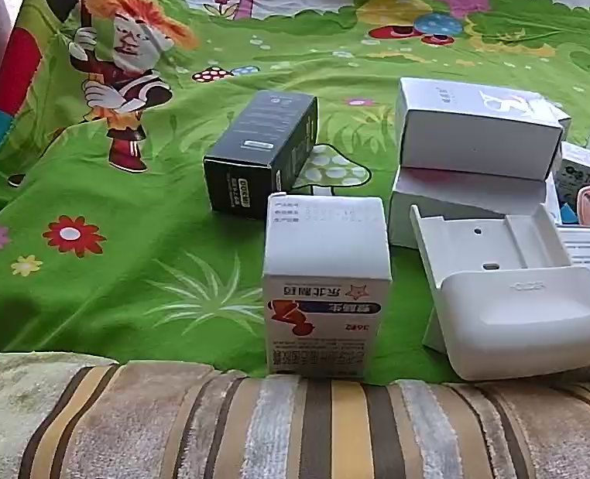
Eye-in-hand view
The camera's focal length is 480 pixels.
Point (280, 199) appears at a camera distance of 16.7cm.
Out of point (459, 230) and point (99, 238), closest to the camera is point (459, 230).
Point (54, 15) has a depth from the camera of 33.0cm.
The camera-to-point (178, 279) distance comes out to 23.3cm.
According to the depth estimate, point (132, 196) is 28.0cm from the camera.
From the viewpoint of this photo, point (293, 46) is 48.0cm away.
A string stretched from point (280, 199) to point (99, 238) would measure 13.1cm.
